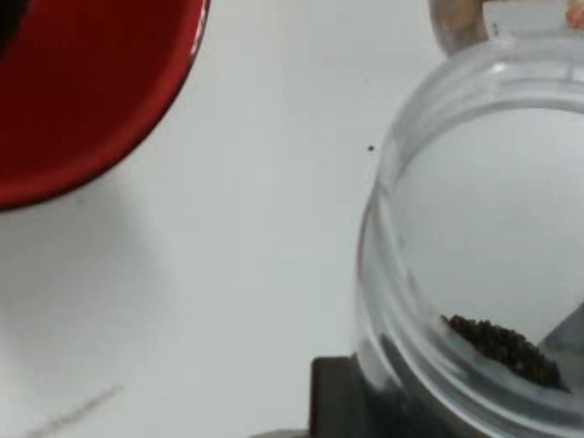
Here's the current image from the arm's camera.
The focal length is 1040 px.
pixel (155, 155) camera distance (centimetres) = 39
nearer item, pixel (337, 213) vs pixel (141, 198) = pixel (141, 198)
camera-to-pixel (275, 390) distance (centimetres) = 44
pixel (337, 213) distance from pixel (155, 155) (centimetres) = 10
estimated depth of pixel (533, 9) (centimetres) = 44
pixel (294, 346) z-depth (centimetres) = 44
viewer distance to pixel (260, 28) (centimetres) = 42
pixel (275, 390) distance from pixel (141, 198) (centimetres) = 11
